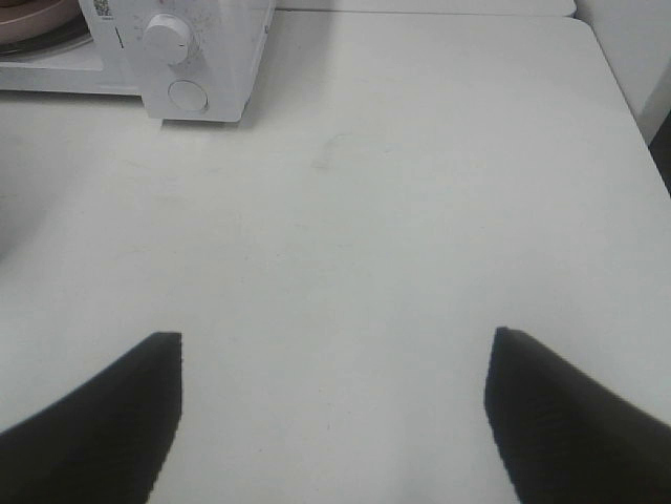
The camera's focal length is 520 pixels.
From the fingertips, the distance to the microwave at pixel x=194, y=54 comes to 41.1 centimeters.
